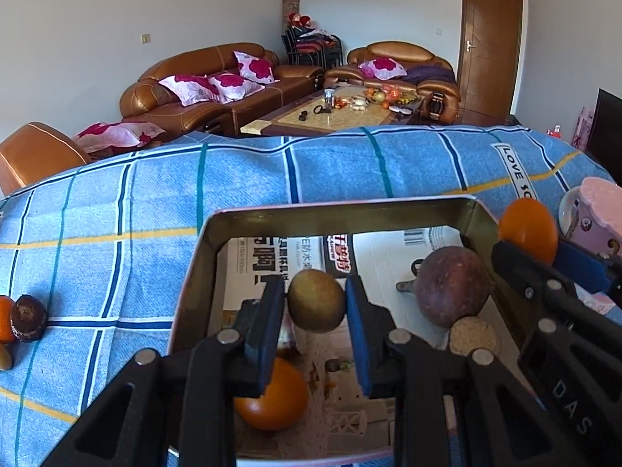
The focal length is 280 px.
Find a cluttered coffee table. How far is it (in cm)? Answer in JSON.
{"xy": [348, 110], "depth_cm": 158.8}
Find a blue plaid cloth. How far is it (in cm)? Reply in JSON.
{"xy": [139, 212], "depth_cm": 20.8}
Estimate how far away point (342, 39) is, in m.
3.535
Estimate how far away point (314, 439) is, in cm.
10.6
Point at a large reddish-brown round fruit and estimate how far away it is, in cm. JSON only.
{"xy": [451, 287], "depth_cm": 13.3}
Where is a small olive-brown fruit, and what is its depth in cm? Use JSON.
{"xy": [315, 301], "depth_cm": 10.5}
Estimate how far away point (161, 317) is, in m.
0.164
